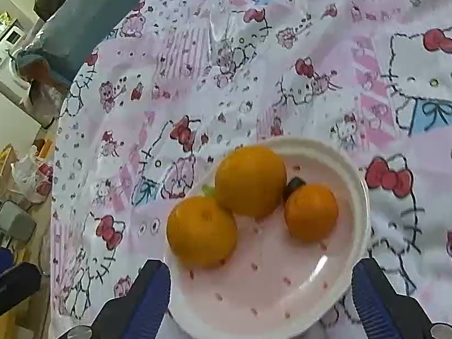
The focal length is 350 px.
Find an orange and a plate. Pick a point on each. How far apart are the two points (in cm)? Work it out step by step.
Orange: pixel (200, 230), depth ~ 28.7 cm
Plate: pixel (275, 286), depth ~ 27.5 cm
Offset in the image plane ~ 7.7 cm
Depth offset = 28.7 - 27.5 = 1.2 cm
Straight-line distance = sqrt(offset in the image plane**2 + depth offset**2) = sqrt(7.7**2 + 1.2**2) = 7.8 cm
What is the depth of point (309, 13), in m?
0.422
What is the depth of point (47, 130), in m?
2.336
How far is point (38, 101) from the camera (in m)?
0.786
